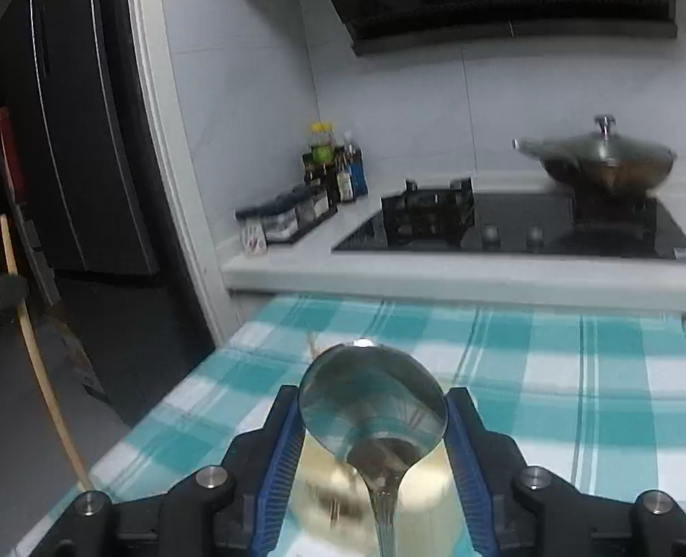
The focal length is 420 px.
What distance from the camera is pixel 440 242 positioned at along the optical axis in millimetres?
837

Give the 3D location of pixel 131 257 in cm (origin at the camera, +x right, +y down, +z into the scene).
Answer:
(-55.9, -5.5, 101.7)

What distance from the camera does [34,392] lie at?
205.9cm

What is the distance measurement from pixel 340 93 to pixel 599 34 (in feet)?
2.585

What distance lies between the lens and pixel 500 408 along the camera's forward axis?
0.475 m

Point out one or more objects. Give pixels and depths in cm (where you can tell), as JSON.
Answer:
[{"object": "pale round cup", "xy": [421, 510], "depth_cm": 25.7}, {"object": "checked cloth", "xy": [620, 380], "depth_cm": 45.3}, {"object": "metal spoon", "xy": [372, 400]}]

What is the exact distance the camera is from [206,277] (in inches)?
35.94

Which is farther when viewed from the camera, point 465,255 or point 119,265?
point 119,265

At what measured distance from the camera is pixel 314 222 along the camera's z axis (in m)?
1.091

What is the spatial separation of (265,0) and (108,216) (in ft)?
2.413

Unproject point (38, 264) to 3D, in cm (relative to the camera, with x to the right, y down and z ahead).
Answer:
(-195.3, -9.8, 219.3)

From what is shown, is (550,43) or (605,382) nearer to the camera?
(605,382)

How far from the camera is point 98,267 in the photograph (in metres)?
1.150

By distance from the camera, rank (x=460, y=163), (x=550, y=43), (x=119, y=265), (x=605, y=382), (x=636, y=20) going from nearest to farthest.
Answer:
(x=605, y=382), (x=636, y=20), (x=550, y=43), (x=119, y=265), (x=460, y=163)

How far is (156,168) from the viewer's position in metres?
0.807

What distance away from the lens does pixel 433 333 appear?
65.1cm

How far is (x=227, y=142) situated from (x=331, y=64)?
19.14 inches

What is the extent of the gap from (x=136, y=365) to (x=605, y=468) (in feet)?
4.426
